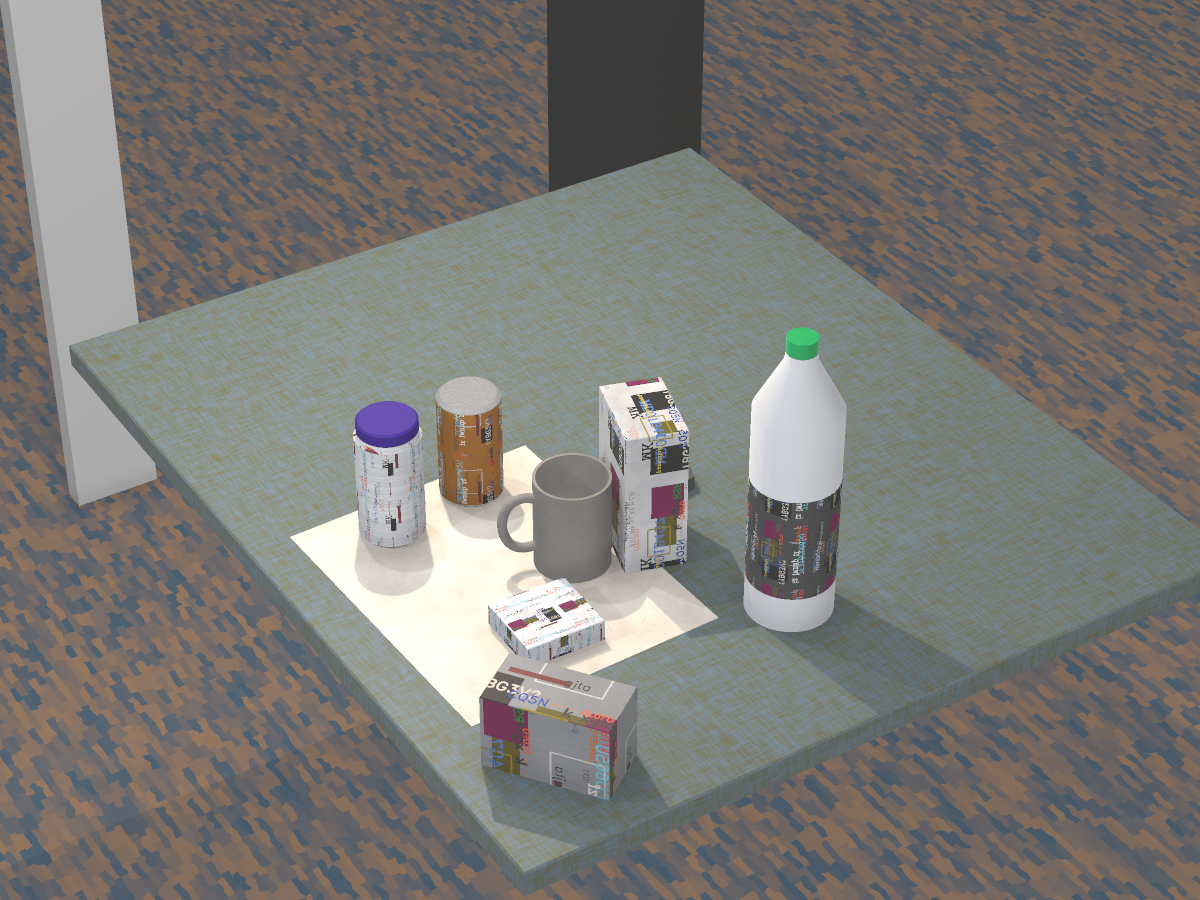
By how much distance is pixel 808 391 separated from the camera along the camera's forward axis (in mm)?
2466

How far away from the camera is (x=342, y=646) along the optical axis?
259.0 cm

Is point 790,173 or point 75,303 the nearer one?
point 75,303

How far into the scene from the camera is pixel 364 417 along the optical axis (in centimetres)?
265.4

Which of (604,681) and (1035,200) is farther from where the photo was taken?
(1035,200)

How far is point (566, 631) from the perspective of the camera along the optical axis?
8.427ft

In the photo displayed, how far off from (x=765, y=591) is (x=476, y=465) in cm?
33.8

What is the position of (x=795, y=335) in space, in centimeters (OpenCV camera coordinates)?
(17.7, -10.4, 246.2)

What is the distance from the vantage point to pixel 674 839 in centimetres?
367.7

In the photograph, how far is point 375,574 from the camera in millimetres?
2678

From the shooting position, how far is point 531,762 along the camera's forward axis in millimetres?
2427

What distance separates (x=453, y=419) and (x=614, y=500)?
18.2 cm

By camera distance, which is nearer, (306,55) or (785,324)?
(785,324)

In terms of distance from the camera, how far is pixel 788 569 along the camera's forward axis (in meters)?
2.563

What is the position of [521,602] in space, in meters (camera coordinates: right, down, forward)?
(-0.075, 0.146, 2.604)

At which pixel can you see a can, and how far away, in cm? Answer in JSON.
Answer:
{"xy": [469, 441], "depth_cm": 271.4}

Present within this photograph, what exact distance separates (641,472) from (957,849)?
49.32 inches

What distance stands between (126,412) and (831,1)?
3.116m
